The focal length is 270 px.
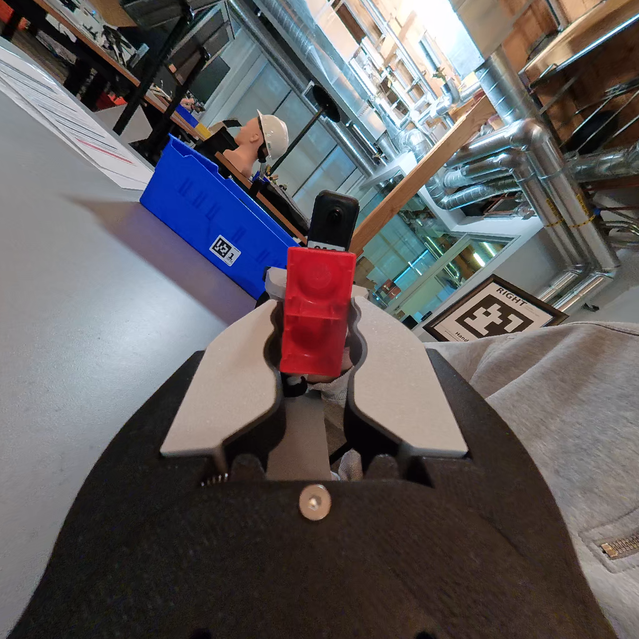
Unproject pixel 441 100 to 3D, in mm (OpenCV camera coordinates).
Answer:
(1190, -2146, 2622)

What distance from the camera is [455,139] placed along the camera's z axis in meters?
2.610

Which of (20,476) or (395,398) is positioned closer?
(395,398)

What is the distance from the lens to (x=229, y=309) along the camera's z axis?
13.71 inches

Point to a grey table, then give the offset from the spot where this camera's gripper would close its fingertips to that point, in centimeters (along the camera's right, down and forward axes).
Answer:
(69,311), offset (-16.0, 0.4, 2.9)

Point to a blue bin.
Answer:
(207, 214)

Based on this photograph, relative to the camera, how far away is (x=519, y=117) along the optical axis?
220.3 cm

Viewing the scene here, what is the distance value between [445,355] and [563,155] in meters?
2.697

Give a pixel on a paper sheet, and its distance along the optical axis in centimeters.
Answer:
[62,114], 41.3 centimeters

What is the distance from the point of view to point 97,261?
228 millimetres

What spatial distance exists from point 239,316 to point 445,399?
31.4cm

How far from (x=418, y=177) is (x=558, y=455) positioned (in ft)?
9.913

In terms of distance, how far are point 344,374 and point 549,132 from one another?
2.764 m

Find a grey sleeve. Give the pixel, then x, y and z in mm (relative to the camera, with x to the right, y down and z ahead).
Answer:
(553,415), at (232, 95, 266)

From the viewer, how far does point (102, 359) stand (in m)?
0.165

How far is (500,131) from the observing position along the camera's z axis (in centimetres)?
221.3

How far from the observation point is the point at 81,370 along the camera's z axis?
15.1cm

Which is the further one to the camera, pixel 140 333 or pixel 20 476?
pixel 140 333

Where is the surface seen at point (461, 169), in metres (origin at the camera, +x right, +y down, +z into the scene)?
(1.545, -1.629, 2.912)

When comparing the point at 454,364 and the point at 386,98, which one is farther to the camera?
the point at 386,98

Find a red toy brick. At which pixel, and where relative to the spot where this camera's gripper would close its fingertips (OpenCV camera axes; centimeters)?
(316, 311), offset (0.0, 0.5, -1.5)

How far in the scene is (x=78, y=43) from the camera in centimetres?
171.0
